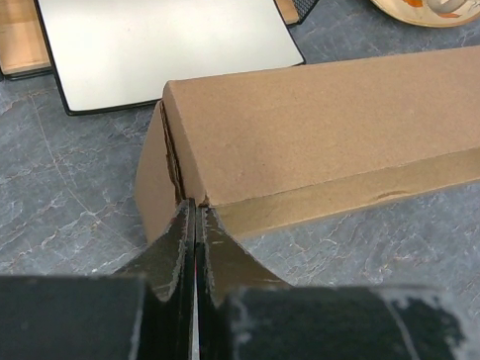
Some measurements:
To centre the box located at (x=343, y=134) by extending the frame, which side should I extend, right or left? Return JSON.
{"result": "right"}
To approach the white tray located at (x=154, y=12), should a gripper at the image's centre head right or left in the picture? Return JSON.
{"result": "left"}
